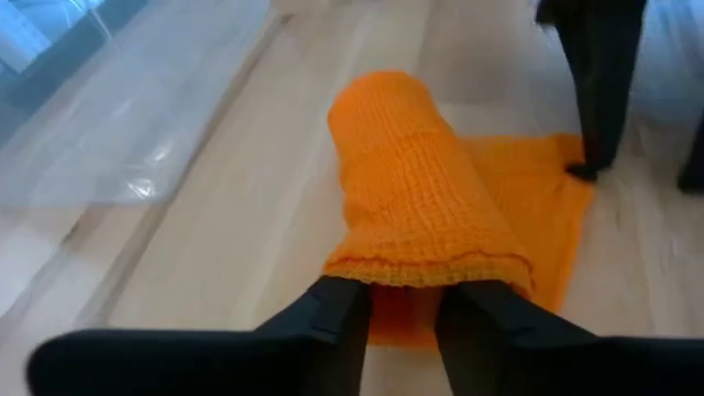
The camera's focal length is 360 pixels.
Question: Hey, which is nearer the camera, point column 22, row 311 or point column 345, row 135?
Answer: point column 345, row 135

Question: Depth-wise, point column 267, row 47 or point column 278, row 138: which comes first?
Answer: point column 278, row 138

Question: I want to know how far point column 295, row 306 is from the camera. (in cm)
Answer: 6.8

Question: When you look at this picture and think about how far things are from the camera, which would you say is nearer, point column 208, row 205 or point column 124, row 179?
Answer: point column 208, row 205

Question: Give the 3D distance separating point column 22, row 311 and point column 345, row 135. (in cm)
Answer: 17.7

